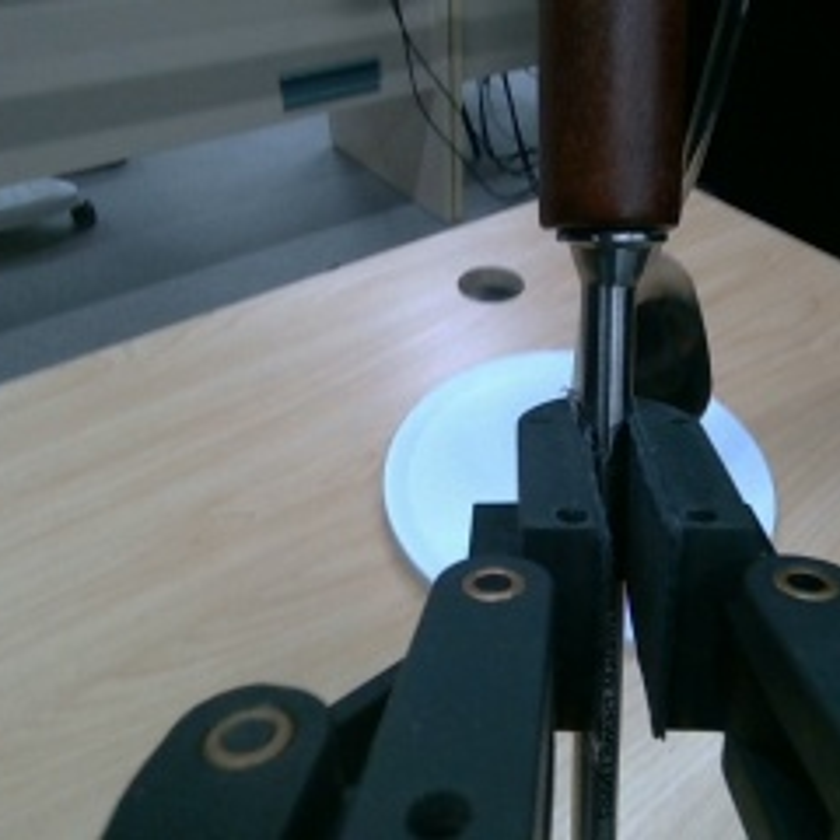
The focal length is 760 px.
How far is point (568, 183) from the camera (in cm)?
9.5
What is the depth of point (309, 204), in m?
1.841
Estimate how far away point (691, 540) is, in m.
0.076
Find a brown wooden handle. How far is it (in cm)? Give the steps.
Position in the image: (610, 57)
Edges: (540, 115), (684, 115)
Size in pixels = 684 - 540 = 144 px
True size ≈ 1.8 cm
Distance = focal length · true size / size in pixels = 760 · 1.8 / 144 = 9.5 cm
